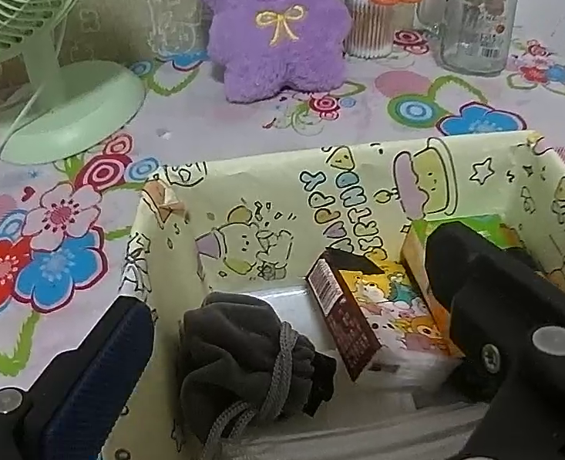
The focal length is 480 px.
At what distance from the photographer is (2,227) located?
13.28 inches

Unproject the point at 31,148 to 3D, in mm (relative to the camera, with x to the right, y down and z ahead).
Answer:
(-235, -67, 392)

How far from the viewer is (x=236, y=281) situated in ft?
0.84

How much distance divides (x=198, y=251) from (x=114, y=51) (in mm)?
388

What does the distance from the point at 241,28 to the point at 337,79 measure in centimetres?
10.4

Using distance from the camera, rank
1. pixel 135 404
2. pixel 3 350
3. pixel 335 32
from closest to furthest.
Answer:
pixel 135 404 < pixel 3 350 < pixel 335 32

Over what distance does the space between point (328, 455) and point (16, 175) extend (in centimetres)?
37.4

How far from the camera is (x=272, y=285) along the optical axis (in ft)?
0.85

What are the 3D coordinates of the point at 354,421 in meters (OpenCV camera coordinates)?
(0.028, 0.082, 0.190)

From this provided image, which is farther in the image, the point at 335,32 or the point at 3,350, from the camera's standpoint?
the point at 335,32

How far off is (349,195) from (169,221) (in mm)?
84

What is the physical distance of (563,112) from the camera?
0.39 m

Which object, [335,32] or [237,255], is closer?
[237,255]

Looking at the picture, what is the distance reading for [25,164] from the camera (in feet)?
1.29

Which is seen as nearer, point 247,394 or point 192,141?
point 247,394

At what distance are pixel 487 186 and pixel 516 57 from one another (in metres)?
0.34

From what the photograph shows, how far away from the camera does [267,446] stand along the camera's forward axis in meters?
0.14

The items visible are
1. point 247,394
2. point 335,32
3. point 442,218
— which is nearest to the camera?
point 247,394

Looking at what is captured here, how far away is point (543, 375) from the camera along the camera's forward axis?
0.169ft

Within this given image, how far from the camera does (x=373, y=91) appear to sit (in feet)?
1.42

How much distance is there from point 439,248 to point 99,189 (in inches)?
12.70

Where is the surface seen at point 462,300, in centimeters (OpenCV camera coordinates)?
(3.1, 1.3, 7.9)

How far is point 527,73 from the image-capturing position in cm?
44.3
